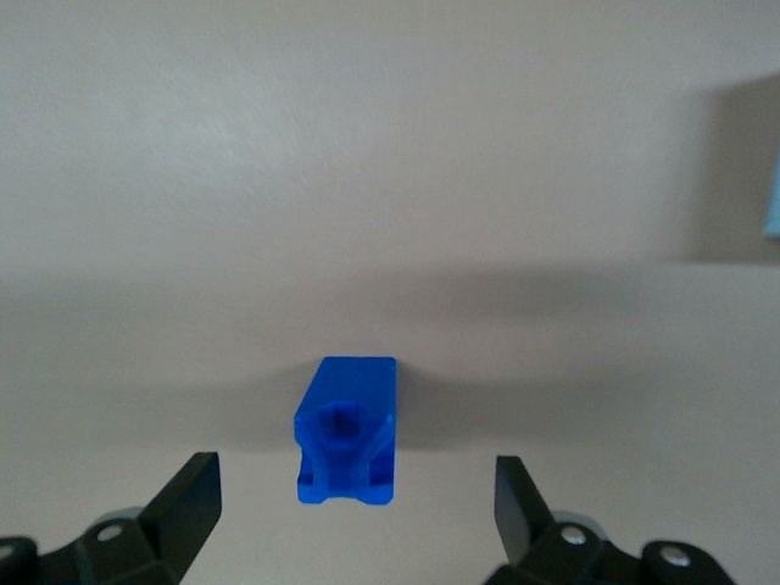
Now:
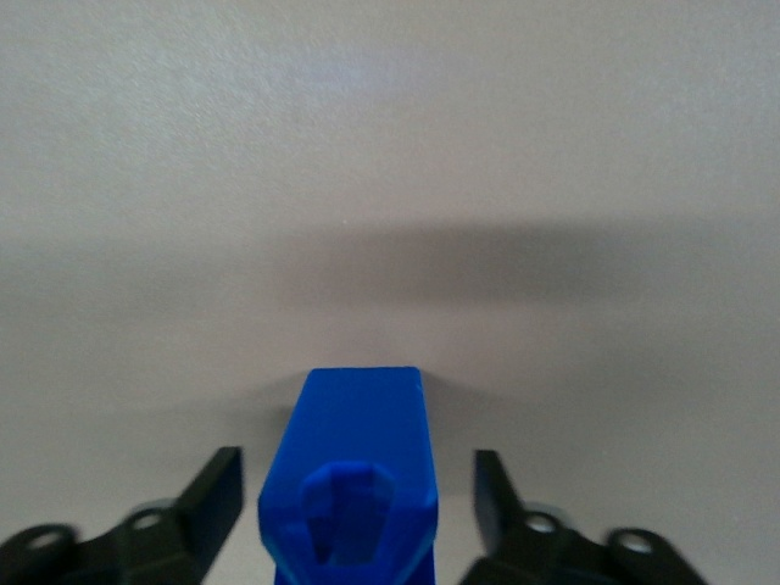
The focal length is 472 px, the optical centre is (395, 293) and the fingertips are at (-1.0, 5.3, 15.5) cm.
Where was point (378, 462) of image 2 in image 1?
[364, 403]
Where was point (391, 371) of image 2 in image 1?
[376, 359]
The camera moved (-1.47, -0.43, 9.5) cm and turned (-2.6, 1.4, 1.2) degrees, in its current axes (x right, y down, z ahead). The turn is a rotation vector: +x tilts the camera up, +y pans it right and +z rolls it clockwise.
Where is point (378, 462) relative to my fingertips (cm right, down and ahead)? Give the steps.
In image 1: (364, 403)
Lens distortion: small
With the camera's turn undone = (364, 403) rotated by (2.6, -1.4, -1.2) degrees = (355, 382)
Disparity in y = 382 − 462 = -80 px
Pixels from centre = 382 − 293 = 89 px
Depth = (focal length × move down − pixels from centre × move ahead) / disparity = (472 × (-0.43) − 89 × 9.5) / (-80) = (-202.96 − 845.5) / (-80) = -1048.46 / (-80) = 13.1 cm
Right of the camera = (x − centre x) × depth / focal length = (378 − 395) × 13.1 / 472 = -0.5 cm
Down from the camera = (y − centre y) × depth / focal length = (462 − 293) × 13.1 / 472 = 4.7 cm
Offset = (right, down, depth) − fingertips = (-0.5, 4.7, 13.1) − (-1.0, 5.3, 15.5) = (0.5, -0.6, -2.4) cm
Would closing now pinch that exact spot? yes
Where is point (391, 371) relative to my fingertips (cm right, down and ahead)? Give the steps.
In image 1: (376, 359)
Lens distortion: small
With the camera's turn undone = (376, 359) rotated by (2.6, -1.4, -1.2) degrees = (366, 338)
Disparity in y = 338 − 371 = -33 px
Pixels from centre = 338 − 293 = 45 px
Depth = (focal length × move down − pixels from centre × move ahead) / disparity = (472 × (-0.43) − 45 × 9.5) / (-33) = (-202.96 − 427.5) / (-33) = -630.46 / (-33) = 19.1 cm
Right of the camera = (x − centre x) × depth / focal length = (391 − 395) × 19.1 / 472 = -0.2 cm
Down from the camera = (y − centre y) × depth / focal length = (371 − 293) × 19.1 / 472 = 3.2 cm
Offset = (right, down, depth) − fingertips = (-0.2, 3.2, 19.1) − (-1.0, 5.3, 15.5) = (0.8, -2.1, 3.6) cm
Would closing now pinch that exact spot? no
